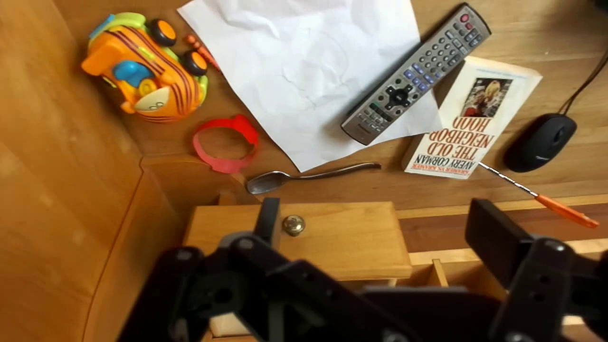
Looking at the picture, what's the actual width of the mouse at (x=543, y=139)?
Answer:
6 centimeters
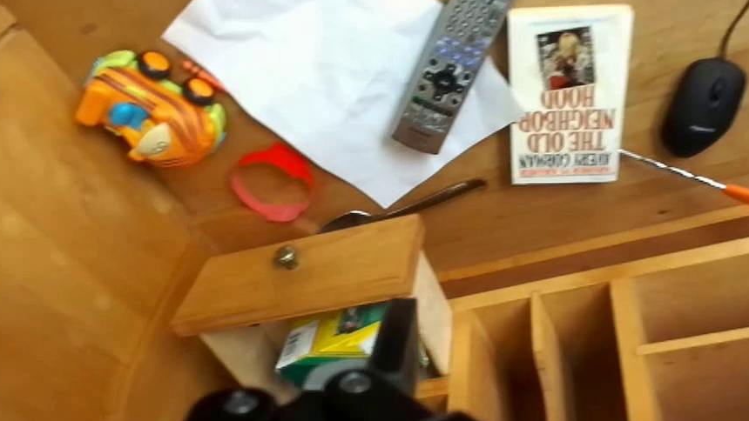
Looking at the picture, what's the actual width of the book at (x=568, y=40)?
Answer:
10 centimeters
